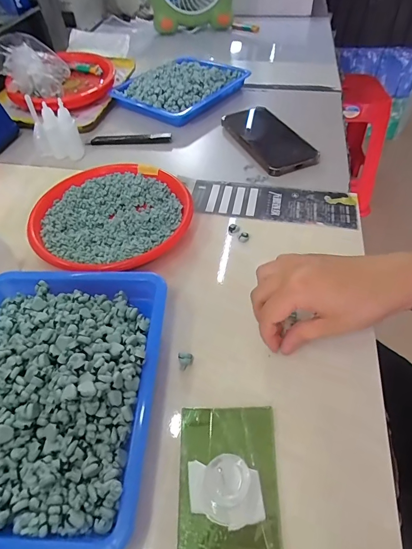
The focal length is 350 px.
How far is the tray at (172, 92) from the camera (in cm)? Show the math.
Edges: (111, 95), (250, 71)
True span ≈ 24.8 cm
Span in the image = sqrt((250 - 111)^2 + (95 - 71)^2) = 141 px
Depth = focal length * true span / span in the image = 350 * 24.8 / 141 = 61.6 cm
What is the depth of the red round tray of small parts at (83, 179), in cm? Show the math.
Edges: (29, 217), (192, 217)
True span ≈ 18.7 cm
Span in the image = 192 - 29 = 163 px
Depth = focal length * true span / span in the image = 350 * 18.7 / 163 = 40.2 cm
